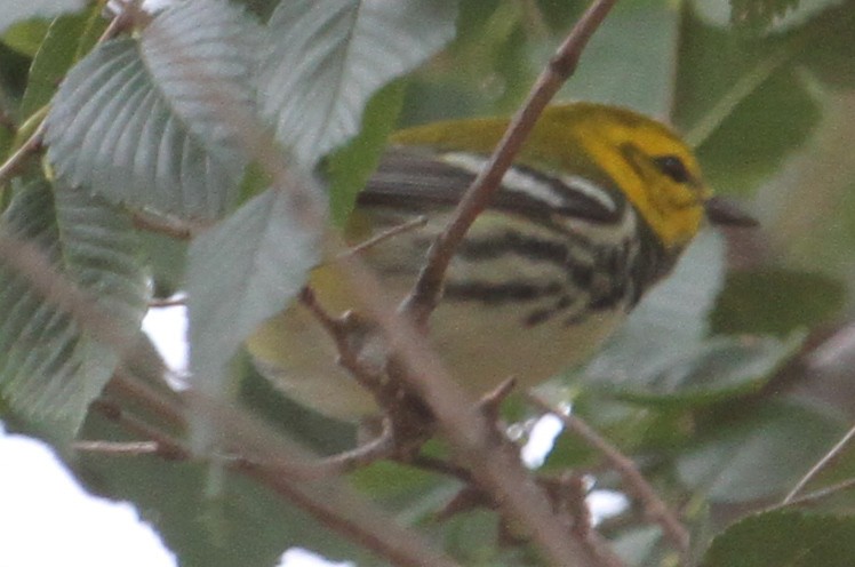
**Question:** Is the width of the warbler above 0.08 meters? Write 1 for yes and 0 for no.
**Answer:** 0

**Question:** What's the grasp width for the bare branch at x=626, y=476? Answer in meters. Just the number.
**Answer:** 0.004

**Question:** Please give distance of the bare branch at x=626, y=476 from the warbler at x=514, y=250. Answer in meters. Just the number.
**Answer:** 0.054

